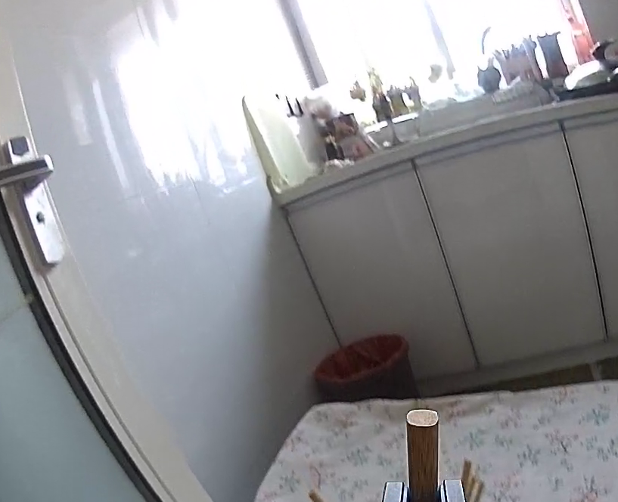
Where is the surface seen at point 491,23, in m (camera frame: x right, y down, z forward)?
(0.611, -0.917, 1.552)

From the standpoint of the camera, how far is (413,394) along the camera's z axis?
1.157 m

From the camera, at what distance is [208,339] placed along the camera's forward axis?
910mm

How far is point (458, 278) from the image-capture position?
122.6 centimetres

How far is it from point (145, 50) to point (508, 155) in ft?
2.986

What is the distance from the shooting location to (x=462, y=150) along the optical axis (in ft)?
3.731

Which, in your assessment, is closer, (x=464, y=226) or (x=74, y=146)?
(x=74, y=146)

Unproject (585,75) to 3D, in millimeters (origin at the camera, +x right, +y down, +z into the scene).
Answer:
(731, -561, 1116)

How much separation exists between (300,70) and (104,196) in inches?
49.15

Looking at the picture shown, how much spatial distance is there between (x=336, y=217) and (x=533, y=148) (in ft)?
1.828

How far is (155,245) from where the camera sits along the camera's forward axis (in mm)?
859

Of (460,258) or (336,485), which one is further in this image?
(460,258)

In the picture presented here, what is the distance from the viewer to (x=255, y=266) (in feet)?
3.776

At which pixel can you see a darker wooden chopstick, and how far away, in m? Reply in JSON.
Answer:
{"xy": [423, 457], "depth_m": 0.100}

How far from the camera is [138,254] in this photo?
0.809 meters

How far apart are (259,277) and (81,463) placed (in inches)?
28.14

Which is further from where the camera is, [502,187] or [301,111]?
[301,111]

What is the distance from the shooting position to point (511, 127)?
107.7 cm
